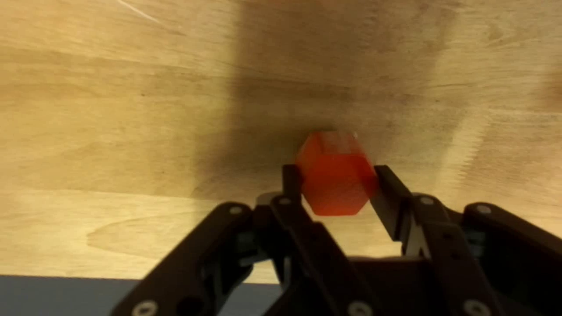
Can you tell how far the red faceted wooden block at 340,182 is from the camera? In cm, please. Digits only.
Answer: 14.8
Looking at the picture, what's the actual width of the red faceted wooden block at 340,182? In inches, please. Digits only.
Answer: 1.3
